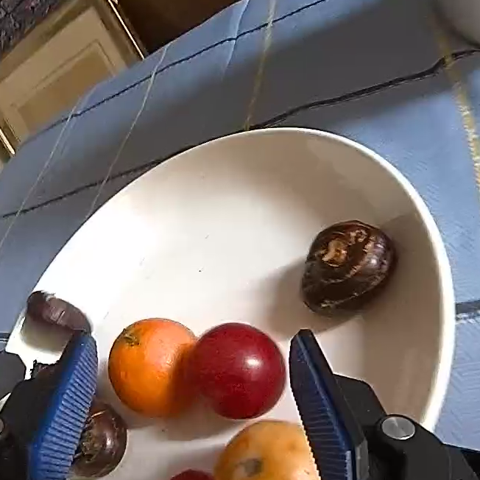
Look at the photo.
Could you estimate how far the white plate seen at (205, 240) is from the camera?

About 0.269 meters.

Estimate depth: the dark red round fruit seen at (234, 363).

About 0.161 meters.

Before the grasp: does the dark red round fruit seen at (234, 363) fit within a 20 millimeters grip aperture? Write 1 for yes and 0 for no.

0

